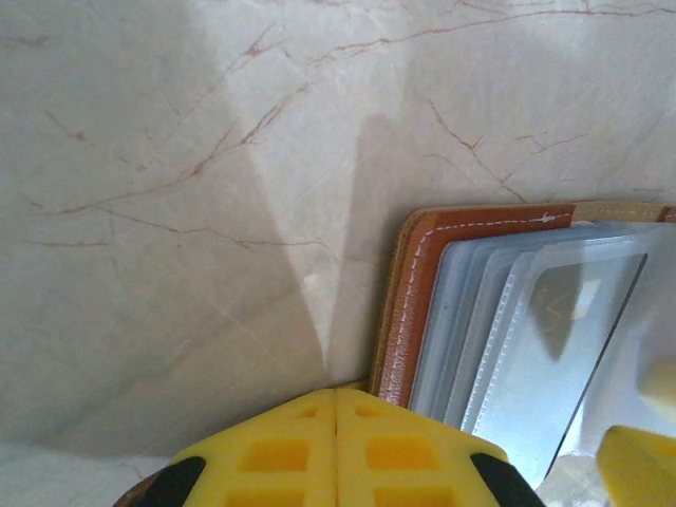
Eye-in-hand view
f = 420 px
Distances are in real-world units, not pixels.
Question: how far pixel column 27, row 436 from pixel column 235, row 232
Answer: 1.7 in

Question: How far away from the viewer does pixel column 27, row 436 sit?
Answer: 2.5 in

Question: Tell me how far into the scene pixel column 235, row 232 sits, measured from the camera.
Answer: 2.6 in

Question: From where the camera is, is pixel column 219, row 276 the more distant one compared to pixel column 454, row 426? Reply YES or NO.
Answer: NO

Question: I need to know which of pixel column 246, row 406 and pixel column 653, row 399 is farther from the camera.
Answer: pixel column 653, row 399

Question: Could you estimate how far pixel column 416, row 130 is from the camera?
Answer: 3.1 in

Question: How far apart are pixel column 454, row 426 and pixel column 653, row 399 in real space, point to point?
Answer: 3.7 in

